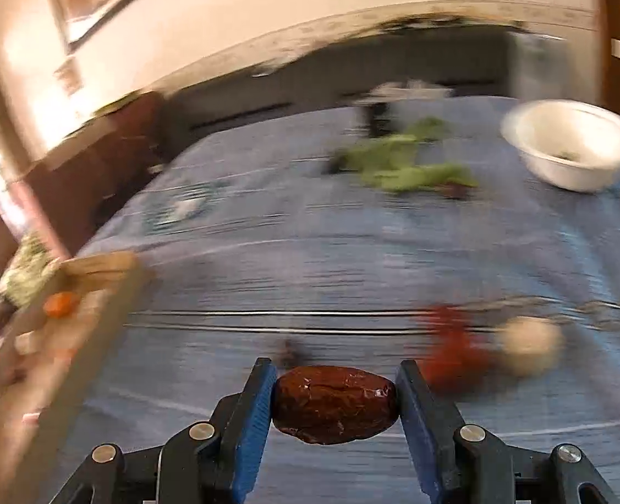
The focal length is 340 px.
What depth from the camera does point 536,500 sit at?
1.94 inches

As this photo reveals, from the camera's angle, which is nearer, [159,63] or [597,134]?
[597,134]

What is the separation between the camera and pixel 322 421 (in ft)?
0.332

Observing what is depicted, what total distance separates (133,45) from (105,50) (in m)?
0.295

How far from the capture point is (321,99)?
1.257 metres

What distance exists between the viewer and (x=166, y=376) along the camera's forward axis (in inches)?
9.13

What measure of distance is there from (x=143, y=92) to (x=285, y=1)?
0.949 metres

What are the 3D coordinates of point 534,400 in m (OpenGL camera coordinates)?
(0.122, -0.079, -0.141)

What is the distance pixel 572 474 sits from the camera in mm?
44

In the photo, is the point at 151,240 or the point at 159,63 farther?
the point at 159,63

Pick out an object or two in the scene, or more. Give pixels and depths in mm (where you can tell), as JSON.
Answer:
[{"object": "green leafy stems", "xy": [406, 163]}, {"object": "white round bowl", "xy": [571, 144], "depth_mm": 291}, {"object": "glossy dark-brown oblong date", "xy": [334, 411], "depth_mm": 101}]

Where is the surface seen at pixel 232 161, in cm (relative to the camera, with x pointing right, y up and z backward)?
(-13.3, 15.6, -56.1)

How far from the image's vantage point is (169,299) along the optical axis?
0.307m

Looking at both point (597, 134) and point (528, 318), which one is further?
point (597, 134)

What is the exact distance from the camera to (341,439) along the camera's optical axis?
0.336 feet

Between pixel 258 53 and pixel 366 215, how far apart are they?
4.974ft

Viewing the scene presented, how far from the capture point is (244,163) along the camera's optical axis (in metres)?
0.537

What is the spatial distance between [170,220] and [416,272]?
1.168ft
